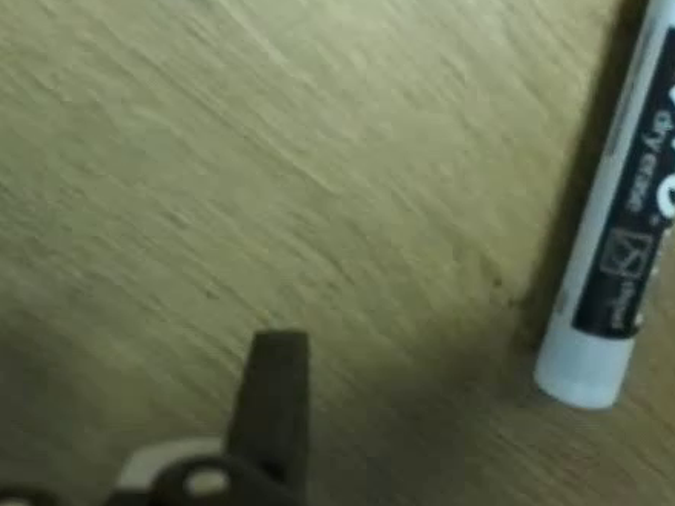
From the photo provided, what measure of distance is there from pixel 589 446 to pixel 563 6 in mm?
105

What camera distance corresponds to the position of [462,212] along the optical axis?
242 mm

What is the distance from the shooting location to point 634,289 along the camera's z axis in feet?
0.767

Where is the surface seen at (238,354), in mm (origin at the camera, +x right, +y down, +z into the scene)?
(-22, 23, 251)

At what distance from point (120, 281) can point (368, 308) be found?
54 millimetres

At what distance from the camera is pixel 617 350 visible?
0.239 metres

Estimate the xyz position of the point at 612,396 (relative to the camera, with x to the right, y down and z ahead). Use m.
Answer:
(0.060, 0.031, 0.244)

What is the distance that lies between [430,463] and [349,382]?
0.030 meters

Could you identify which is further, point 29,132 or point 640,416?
point 640,416

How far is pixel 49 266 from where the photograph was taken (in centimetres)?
24.0

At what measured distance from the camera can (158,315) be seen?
24.6cm

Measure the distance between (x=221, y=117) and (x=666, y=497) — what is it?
144 mm

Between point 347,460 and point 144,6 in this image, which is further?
point 347,460

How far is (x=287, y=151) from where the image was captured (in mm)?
234

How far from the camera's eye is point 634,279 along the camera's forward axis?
0.233m

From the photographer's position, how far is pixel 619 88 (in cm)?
23.4

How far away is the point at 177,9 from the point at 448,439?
0.116m

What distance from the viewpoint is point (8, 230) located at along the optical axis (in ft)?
0.774

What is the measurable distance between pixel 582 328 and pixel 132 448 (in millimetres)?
105

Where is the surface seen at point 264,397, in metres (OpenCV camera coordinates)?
(-0.009, 0.018, 0.136)
